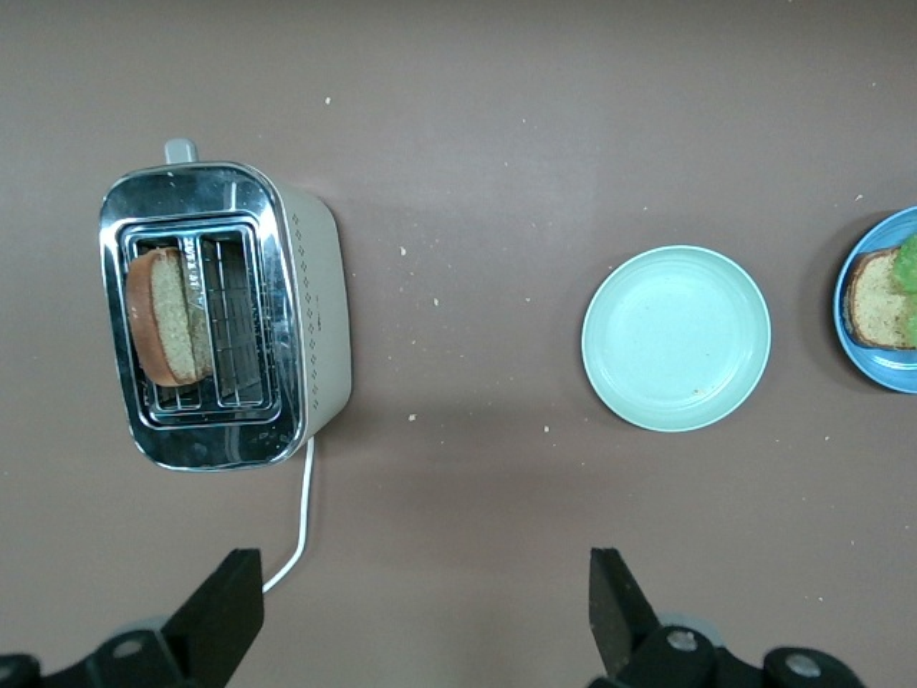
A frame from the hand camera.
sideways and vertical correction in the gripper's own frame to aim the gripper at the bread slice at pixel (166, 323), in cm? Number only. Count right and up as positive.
[-20.7, +6.1]
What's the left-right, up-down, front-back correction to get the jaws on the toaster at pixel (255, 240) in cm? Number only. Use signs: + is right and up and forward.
[-15.1, +12.4, +27.6]
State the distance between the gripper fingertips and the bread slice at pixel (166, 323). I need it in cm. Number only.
32.7
